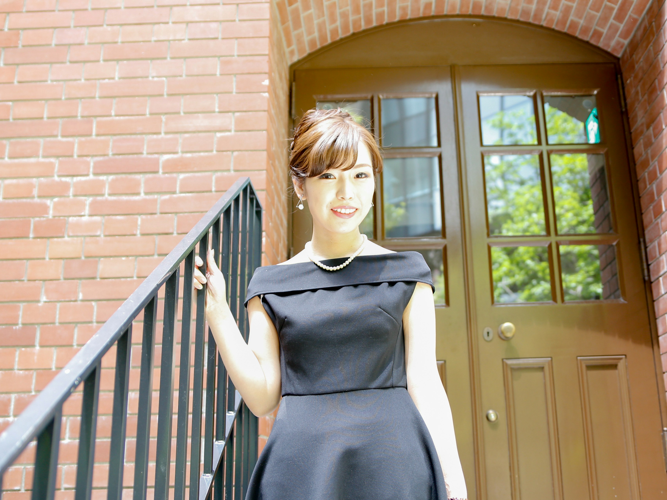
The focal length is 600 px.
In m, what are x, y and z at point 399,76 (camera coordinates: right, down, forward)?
(0.39, -1.03, 3.57)

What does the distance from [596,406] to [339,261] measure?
206 centimetres

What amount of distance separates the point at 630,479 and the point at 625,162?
1695 mm

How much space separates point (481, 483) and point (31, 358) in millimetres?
2134

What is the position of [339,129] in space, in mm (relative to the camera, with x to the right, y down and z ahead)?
(17, -307, 1534)

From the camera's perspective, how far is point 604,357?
3.07m

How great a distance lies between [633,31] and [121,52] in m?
2.78

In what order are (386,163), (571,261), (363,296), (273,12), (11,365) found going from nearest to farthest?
1. (363,296)
2. (11,365)
3. (273,12)
4. (386,163)
5. (571,261)

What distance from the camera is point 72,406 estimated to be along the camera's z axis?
8.46ft

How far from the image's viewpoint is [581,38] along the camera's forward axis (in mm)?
3585

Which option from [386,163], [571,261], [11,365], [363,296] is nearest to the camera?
[363,296]

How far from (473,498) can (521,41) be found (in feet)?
8.48

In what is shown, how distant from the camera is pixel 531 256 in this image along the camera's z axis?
460 inches

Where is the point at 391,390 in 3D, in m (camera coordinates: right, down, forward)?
(0.14, 0.33, 1.43)

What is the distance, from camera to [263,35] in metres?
2.92

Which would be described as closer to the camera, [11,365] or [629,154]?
[11,365]

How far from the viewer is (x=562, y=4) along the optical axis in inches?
136

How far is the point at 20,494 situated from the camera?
245cm

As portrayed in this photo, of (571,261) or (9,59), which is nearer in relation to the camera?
(9,59)

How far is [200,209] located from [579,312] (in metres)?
2.00

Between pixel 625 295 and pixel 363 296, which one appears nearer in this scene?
pixel 363 296

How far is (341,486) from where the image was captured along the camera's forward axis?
4.36 feet

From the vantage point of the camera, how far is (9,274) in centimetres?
271
